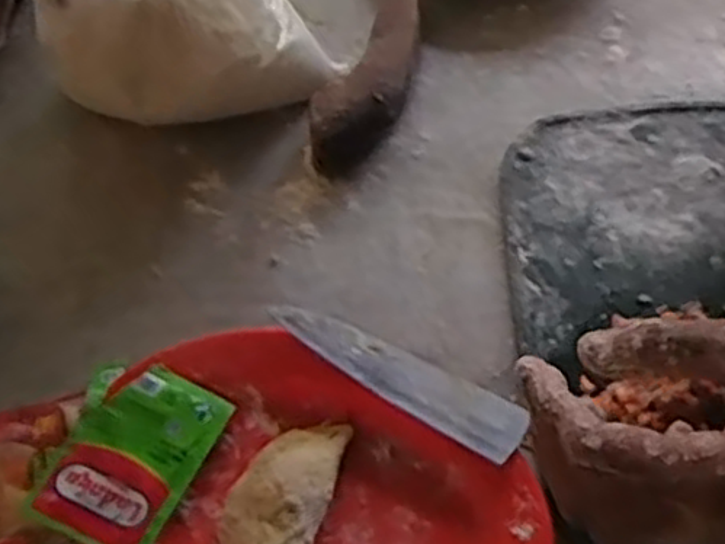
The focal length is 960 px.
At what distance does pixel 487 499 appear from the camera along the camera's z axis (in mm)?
452

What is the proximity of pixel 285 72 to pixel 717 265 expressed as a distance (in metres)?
0.270

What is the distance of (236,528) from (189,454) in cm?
4.4

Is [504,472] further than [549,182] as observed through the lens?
No

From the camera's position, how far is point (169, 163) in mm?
582

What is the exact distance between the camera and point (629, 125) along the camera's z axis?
1.879 ft

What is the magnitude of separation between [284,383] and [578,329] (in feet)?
0.519

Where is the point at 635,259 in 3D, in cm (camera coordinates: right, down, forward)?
(15.1, -0.7, 52.2)

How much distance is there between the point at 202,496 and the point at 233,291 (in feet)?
0.390

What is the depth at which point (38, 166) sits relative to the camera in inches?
23.50

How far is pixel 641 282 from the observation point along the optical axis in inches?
20.15

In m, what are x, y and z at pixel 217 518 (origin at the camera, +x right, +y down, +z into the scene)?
(-0.071, 0.120, 0.468)

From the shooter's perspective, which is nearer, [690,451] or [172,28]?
[690,451]

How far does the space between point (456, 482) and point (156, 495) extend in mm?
144

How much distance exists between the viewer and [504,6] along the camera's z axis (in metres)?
0.637

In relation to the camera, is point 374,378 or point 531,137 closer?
point 374,378

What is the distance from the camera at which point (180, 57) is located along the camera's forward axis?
0.532 meters

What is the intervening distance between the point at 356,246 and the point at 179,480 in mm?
165

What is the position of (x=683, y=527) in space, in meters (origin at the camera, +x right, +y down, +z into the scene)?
(0.101, 0.080, 0.292)

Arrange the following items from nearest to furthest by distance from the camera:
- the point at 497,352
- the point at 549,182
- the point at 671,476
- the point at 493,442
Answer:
the point at 671,476
the point at 493,442
the point at 497,352
the point at 549,182

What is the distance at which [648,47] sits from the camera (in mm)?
604

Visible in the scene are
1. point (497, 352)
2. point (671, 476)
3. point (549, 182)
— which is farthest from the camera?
point (549, 182)

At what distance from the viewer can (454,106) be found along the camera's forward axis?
592mm
